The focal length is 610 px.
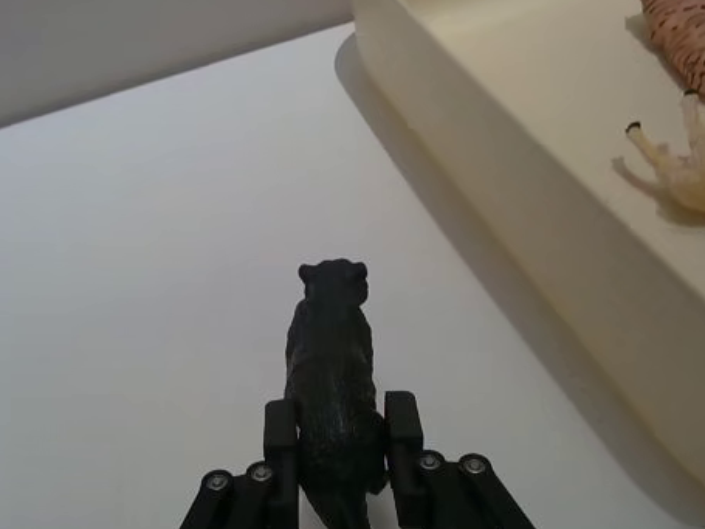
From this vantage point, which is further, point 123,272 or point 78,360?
point 123,272

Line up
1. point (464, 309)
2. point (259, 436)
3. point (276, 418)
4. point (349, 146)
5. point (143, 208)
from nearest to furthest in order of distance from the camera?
point (276, 418)
point (259, 436)
point (464, 309)
point (143, 208)
point (349, 146)

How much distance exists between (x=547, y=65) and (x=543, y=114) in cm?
4.1

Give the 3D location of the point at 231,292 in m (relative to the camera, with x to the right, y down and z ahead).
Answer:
(-0.051, 0.012, 0.254)

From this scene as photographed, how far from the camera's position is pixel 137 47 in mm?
340

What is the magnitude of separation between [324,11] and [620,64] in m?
0.170

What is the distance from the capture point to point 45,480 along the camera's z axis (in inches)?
8.01

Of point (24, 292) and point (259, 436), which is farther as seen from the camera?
point (24, 292)

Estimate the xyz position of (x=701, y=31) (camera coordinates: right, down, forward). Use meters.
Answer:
(0.174, -0.116, 0.324)

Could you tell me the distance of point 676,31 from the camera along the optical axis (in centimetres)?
33.5

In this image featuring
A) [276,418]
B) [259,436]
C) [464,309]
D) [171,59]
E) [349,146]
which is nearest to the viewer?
[276,418]

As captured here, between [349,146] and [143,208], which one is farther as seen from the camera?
[349,146]

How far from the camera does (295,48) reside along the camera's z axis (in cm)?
36.6

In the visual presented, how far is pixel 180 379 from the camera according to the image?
0.752 feet

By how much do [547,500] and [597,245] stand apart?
0.282ft

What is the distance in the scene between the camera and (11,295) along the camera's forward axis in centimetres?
25.0

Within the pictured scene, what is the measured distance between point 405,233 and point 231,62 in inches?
6.35

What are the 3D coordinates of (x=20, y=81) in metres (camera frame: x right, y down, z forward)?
(-0.180, -0.099, 0.323)

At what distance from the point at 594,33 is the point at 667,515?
0.267 m

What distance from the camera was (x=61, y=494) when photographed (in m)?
0.201

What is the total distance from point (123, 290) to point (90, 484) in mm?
83

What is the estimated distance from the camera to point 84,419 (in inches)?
8.58

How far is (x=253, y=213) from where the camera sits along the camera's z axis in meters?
0.281
